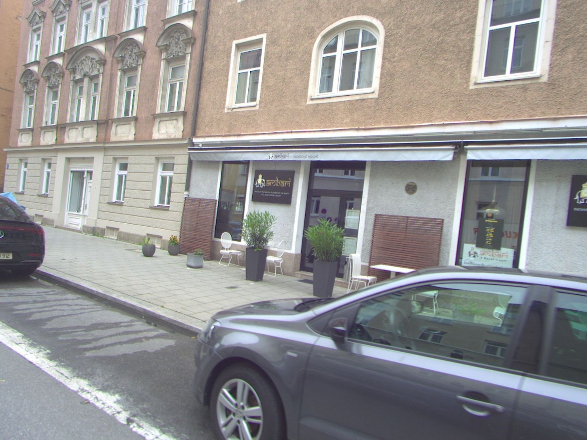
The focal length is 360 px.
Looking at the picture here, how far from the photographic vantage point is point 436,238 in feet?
26.5

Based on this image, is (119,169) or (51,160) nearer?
(119,169)

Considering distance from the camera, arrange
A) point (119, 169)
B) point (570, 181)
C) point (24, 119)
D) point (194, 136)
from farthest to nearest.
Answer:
point (24, 119), point (119, 169), point (194, 136), point (570, 181)

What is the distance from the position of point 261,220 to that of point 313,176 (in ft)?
8.21

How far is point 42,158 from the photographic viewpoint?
59.1 ft

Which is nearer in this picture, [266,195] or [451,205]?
[451,205]

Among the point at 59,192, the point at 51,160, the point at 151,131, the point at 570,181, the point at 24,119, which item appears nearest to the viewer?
the point at 570,181

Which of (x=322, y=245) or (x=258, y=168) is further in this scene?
(x=258, y=168)

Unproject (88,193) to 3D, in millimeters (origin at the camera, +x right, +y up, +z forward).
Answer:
(-9268, 1141, 16104)

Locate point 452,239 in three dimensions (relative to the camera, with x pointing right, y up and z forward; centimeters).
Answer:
(343, -41, 793)

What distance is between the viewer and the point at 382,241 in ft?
28.5

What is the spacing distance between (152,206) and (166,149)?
6.88 feet

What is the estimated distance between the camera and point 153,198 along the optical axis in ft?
43.8

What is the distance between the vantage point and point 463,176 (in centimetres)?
791

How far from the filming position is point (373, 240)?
28.8 ft

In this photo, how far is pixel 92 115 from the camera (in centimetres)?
1612

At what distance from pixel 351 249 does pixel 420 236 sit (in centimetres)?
196

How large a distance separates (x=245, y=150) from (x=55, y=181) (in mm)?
11961

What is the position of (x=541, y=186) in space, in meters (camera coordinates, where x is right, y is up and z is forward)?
(4.78, 0.61, 7.18)

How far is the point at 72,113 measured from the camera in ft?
54.7

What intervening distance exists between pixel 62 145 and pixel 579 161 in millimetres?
18861

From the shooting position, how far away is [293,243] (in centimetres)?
999

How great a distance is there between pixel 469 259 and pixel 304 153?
467cm
